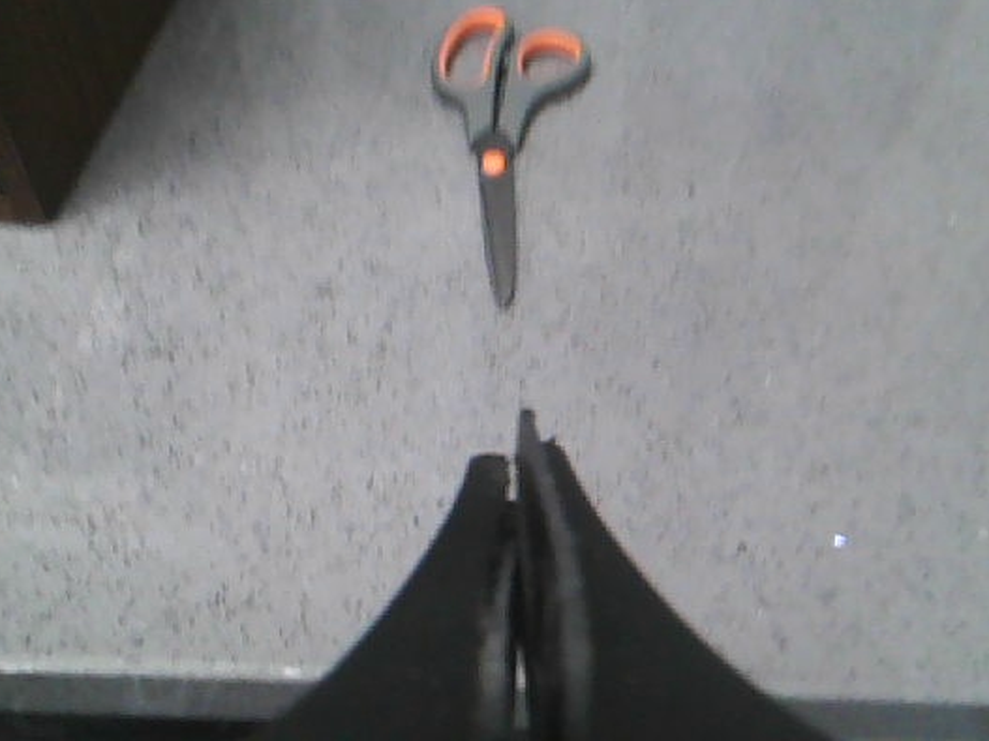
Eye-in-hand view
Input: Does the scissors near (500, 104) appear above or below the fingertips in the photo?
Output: above
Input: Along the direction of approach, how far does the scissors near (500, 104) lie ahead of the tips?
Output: ~337 millimetres
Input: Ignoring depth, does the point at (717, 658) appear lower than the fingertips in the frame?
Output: yes
